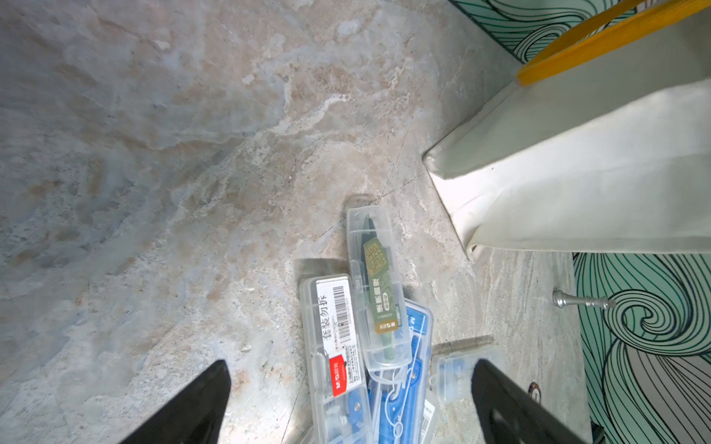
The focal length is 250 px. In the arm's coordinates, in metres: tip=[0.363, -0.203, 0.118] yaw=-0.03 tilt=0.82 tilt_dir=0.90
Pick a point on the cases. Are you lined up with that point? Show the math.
Cases: pixel (338, 337)
Going straight down, the gripper lands at: (271, 319)
Gap right in the picture: about 0.045 m
Gap up in the picture: about -0.014 m
Picture right, in the arm's axes = (cos(yaw), sin(yaw)) = (cos(-0.03), sin(-0.03)) = (1.000, -0.030)
Picture up, in the arm's axes = (-sin(yaw), cos(yaw)) = (0.030, 1.000)
Move = gap right * picture right + gap up * picture up = 0.045 * (1.000, -0.030) + (-0.014) * (0.030, 1.000) = (0.045, -0.015) m
Goal = tip + move = (0.363, -0.203) + (0.045, -0.015) = (0.408, -0.218) m
Length of the move = sqrt(0.045^2 + (-0.015)^2) = 0.047 m
Lined up (within 0.02 m)? 0.047 >= 0.02, so no
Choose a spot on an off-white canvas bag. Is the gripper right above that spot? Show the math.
Off-white canvas bag: pixel (577, 172)
Going straight down, the gripper lands at: (271, 319)
Gap right in the picture: about 0.240 m
Gap up in the picture: about 0.115 m
Picture right, in the arm's axes = (cos(yaw), sin(yaw)) = (cos(-0.03), sin(-0.03)) = (1.000, -0.030)
Picture up, in the arm's axes = (-sin(yaw), cos(yaw)) = (0.030, 1.000)
Move = gap right * picture right + gap up * picture up = 0.240 * (1.000, -0.030) + 0.115 * (0.030, 1.000) = (0.243, 0.108) m
Goal = tip + move = (0.363, -0.203) + (0.243, 0.108) = (0.606, -0.095) m
Length of the move = sqrt(0.243^2 + 0.108^2) = 0.266 m
Lined up (within 0.02 m)? 0.266 >= 0.02, so no
